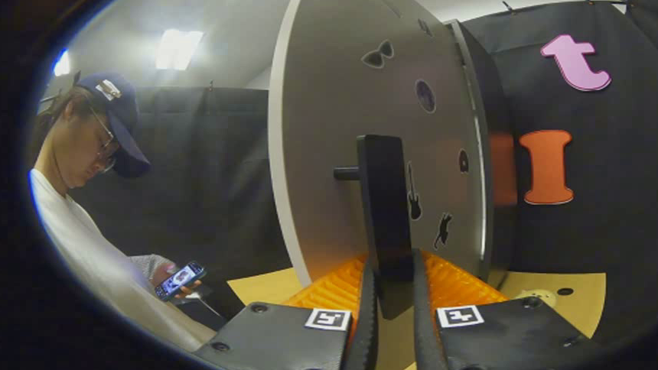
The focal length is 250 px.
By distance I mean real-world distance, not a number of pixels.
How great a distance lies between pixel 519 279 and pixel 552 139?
444 millimetres

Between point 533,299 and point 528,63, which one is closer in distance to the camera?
point 533,299

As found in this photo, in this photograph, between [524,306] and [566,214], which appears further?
[566,214]

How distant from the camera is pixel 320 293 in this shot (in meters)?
0.106

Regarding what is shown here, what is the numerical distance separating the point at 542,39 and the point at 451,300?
0.810m

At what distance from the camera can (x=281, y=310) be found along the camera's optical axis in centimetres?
8.4

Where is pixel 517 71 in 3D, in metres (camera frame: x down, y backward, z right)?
(-0.337, -0.508, 0.555)

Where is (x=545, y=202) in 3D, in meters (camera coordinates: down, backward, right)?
(0.072, -0.494, 0.615)

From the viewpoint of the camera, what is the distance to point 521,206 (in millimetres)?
568

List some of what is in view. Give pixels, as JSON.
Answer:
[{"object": "light wooden table", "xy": [578, 300]}, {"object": "single cabinet door", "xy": [349, 113]}, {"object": "orange ridged mat", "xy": [452, 280]}]

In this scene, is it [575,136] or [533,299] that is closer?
[533,299]

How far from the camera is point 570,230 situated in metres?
0.420

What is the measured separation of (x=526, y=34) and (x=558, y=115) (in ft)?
0.938

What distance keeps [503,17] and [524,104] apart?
332 mm

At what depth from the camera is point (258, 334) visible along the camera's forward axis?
0.226 feet

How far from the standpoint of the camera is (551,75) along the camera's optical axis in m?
0.413

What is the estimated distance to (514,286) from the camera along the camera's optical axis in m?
0.517

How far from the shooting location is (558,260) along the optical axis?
1.487 ft
